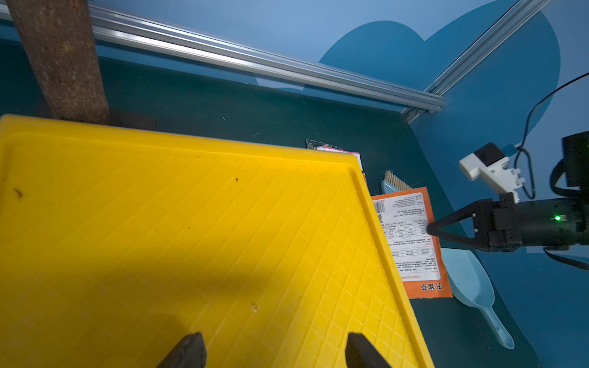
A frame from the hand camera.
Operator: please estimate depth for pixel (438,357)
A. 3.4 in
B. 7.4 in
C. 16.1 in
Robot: C
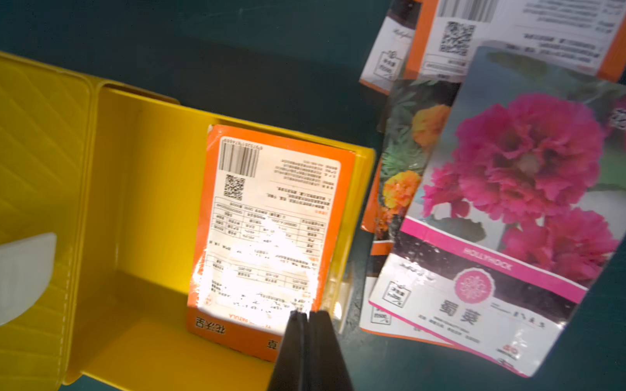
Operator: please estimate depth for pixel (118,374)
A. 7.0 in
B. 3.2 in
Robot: A
